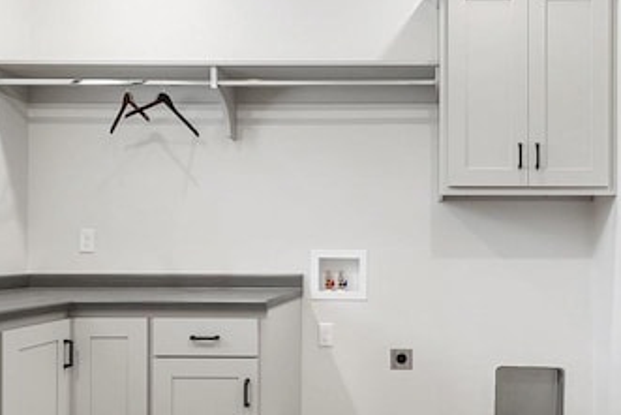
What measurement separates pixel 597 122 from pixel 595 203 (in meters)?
0.45

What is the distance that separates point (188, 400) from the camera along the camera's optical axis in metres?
2.48

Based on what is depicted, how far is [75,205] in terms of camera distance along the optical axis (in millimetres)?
3216

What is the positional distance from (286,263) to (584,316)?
4.69ft

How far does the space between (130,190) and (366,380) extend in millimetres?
1429

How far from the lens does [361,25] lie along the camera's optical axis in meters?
3.03

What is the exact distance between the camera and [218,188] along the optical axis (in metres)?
3.12

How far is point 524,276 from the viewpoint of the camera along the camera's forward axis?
287 centimetres

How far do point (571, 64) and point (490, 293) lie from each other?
1.09 m

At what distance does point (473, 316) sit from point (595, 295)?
57 cm

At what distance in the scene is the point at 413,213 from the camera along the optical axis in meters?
2.97

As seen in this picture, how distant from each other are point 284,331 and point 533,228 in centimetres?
124

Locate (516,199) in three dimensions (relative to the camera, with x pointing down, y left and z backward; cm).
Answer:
(-4, -96, -284)

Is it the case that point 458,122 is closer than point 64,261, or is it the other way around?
point 458,122

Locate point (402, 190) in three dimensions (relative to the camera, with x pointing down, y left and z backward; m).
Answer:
(-0.08, -0.44, -2.98)

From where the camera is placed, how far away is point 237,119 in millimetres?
3111

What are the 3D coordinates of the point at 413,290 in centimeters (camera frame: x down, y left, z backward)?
(39, -49, -296)

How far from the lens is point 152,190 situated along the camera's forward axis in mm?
3162

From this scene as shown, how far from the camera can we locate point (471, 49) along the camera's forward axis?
260 centimetres

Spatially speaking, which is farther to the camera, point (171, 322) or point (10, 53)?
point (10, 53)

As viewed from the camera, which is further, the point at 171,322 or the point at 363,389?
the point at 363,389
